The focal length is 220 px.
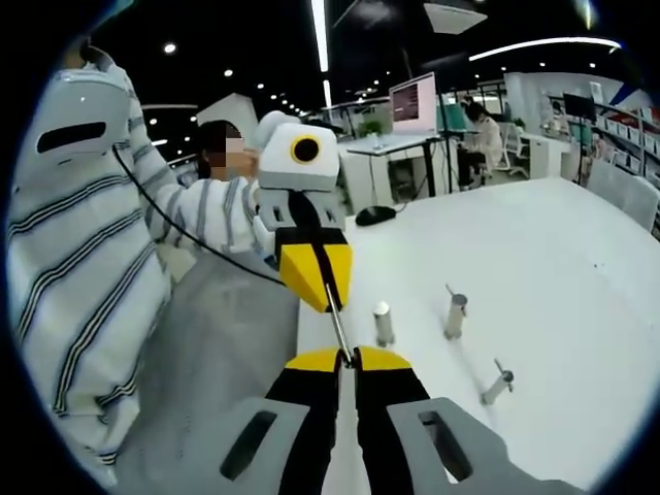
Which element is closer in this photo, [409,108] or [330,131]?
[330,131]

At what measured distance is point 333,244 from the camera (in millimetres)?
155

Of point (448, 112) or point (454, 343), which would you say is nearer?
point (454, 343)

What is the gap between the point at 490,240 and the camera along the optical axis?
0.376 m

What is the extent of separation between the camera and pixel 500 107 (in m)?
3.263

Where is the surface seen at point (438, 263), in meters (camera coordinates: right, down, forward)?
(0.176, 0.022, 0.366)

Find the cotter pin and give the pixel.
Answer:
(335, 322)

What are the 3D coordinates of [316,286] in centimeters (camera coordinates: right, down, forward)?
(-1.4, 2.0, 12.4)

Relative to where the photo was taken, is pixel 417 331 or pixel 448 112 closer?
pixel 417 331

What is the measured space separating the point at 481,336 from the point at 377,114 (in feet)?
18.141

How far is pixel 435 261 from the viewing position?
0.372 meters

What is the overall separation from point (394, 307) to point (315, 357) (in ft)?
0.778

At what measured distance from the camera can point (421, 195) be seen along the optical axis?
2.114 meters

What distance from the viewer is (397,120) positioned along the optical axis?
826 millimetres

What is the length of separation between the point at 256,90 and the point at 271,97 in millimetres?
632

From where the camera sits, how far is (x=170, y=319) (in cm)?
18.7

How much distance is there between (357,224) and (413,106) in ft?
1.849

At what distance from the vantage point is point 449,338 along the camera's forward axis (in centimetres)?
23.7
